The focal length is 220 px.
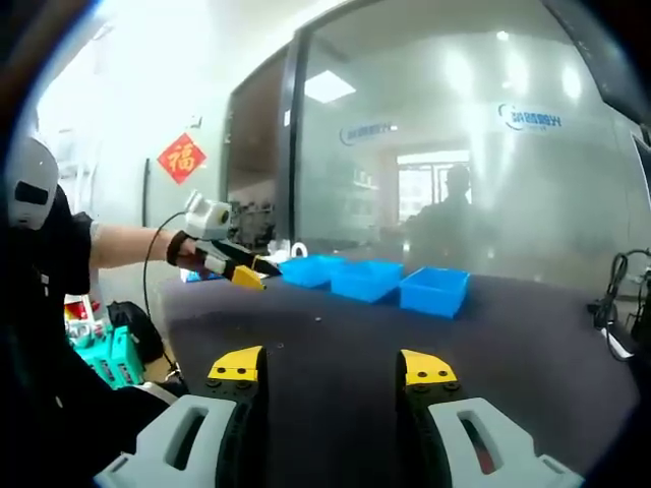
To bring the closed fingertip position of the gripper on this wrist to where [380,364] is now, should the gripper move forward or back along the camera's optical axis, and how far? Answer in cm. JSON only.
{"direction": "forward", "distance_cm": 9.4}

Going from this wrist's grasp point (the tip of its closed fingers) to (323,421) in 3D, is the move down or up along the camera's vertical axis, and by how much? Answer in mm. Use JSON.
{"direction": "down", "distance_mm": 92}

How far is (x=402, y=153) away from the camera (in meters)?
0.672

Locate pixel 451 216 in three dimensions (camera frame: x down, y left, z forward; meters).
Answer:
(-0.110, -0.364, 0.609)

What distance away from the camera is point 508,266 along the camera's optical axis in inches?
19.90

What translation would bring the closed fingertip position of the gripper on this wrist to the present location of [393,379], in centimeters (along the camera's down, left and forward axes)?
(8.1, -4.9, 6.6)

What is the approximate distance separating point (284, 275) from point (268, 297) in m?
0.127

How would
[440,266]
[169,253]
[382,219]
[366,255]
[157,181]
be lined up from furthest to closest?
[157,181] > [366,255] > [382,219] > [440,266] > [169,253]

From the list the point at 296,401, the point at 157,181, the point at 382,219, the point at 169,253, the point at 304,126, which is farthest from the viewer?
the point at 157,181

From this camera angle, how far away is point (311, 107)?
2.982ft

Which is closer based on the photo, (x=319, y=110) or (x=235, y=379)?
(x=235, y=379)

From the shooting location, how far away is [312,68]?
0.857 metres

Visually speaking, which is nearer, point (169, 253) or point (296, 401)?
point (296, 401)

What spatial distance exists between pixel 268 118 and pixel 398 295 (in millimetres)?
1419

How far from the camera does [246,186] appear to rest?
4.941 feet

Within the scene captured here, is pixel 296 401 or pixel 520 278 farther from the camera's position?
pixel 520 278

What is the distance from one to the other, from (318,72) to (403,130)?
633 mm

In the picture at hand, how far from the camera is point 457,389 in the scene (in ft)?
0.205

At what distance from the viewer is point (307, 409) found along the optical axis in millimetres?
158

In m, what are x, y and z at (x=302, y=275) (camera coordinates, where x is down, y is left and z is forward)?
(0.060, 0.083, 0.528)

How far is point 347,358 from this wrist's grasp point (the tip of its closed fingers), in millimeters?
134

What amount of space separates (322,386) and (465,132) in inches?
29.03

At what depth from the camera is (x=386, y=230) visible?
0.773 m

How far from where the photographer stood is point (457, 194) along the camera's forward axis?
58.2 cm

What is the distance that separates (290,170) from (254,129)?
69.8 cm

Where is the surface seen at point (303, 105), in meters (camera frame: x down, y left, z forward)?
(-0.770, 0.171, 0.943)

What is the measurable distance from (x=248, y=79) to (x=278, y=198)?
1351 mm
